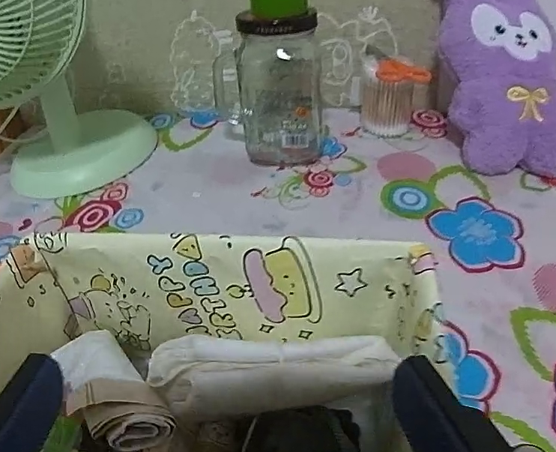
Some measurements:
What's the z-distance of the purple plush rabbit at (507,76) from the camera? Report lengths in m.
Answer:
Close to 0.380 m.
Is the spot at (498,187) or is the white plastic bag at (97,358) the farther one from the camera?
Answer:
That would be the spot at (498,187).
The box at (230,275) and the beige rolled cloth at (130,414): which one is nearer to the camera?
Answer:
The nearer one is the beige rolled cloth.
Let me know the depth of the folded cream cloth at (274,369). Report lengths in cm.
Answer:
It's roughly 15.3 cm from the lens.
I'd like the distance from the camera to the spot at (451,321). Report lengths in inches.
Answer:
It's roughly 10.9 in from the lens.
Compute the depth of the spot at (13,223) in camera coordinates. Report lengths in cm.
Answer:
It's about 39.1 cm away.
